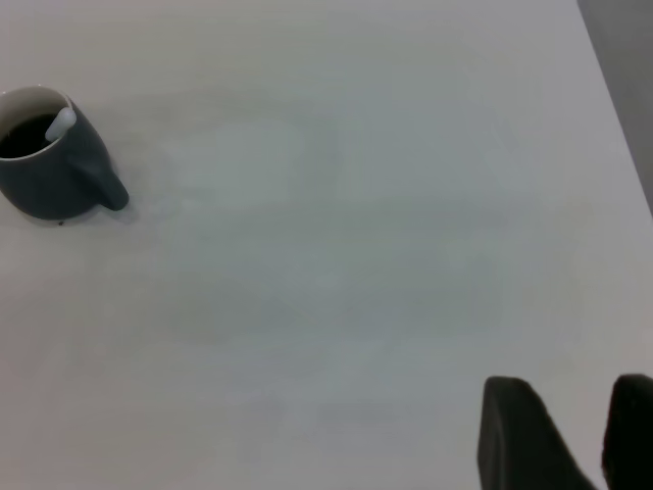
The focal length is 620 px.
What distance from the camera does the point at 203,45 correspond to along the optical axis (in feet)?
2.140

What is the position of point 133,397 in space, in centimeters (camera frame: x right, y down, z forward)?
(-14.2, 11.2, 47.3)

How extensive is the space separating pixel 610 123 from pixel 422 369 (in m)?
0.315

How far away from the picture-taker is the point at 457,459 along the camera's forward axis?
0.451 metres

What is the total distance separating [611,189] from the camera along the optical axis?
1.850ft

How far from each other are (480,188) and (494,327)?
5.31 inches

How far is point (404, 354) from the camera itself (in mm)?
489

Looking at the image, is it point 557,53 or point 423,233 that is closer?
point 423,233

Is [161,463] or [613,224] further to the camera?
[613,224]

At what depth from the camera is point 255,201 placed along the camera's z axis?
1.834ft

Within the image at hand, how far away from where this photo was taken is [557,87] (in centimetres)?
62.3

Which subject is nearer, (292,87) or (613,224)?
(613,224)

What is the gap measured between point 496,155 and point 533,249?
4.02 inches

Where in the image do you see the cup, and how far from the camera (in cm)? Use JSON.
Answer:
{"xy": [50, 174], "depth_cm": 50.0}

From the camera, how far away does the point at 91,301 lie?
512 millimetres

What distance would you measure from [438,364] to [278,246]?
167 millimetres

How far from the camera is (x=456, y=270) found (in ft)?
1.723

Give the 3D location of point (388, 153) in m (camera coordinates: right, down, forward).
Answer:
(0.063, -0.091, 0.585)
